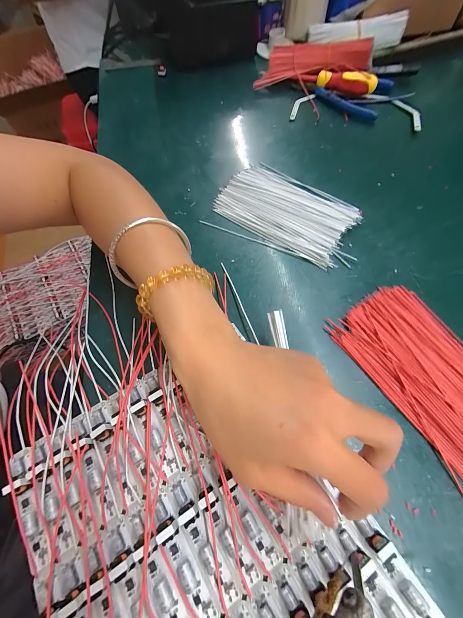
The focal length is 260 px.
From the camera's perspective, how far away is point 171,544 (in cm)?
16.2

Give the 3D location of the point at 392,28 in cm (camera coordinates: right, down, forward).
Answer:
(21.6, -37.6, 34.5)

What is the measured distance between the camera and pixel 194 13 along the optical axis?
0.364m

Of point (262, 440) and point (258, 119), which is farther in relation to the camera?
point (258, 119)

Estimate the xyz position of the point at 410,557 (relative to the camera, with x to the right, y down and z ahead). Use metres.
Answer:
(0.109, 0.150, 0.156)

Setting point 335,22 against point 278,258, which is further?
point 335,22

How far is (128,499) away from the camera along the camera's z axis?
0.173m

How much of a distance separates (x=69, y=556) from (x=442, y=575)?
0.746 feet

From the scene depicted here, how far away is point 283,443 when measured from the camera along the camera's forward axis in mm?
119

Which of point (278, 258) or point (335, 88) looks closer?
point (278, 258)

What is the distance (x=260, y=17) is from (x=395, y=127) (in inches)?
9.90

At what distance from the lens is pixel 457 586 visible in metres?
0.150

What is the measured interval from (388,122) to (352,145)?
75 mm

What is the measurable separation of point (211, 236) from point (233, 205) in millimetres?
47

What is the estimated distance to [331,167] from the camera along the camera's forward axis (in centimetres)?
30.4

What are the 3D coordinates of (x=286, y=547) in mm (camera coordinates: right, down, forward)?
(34, 148, 159)

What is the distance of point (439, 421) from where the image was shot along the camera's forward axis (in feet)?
0.594

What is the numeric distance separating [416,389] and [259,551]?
0.153m

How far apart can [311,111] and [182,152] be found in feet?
0.608

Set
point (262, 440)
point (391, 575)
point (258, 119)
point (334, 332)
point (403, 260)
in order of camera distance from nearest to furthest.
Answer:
1. point (262, 440)
2. point (391, 575)
3. point (334, 332)
4. point (403, 260)
5. point (258, 119)

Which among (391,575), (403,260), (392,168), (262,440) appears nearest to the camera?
(262,440)

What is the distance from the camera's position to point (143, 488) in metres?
0.176

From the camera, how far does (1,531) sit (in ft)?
0.766
